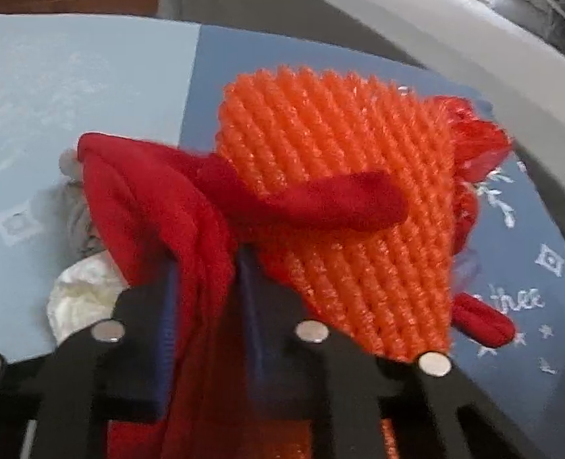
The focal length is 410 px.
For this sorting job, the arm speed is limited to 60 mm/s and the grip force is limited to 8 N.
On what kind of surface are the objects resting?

They are resting on a blue surface decorated with white patterns.

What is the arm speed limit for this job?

60 mm/s

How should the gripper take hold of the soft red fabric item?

Pinch a fold and lift gently

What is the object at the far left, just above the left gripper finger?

A crumpled white wad

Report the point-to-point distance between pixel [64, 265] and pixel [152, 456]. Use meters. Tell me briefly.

Just about 0.104 m.

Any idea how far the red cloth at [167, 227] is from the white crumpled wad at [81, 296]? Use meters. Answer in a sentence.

I get 0.050 m.

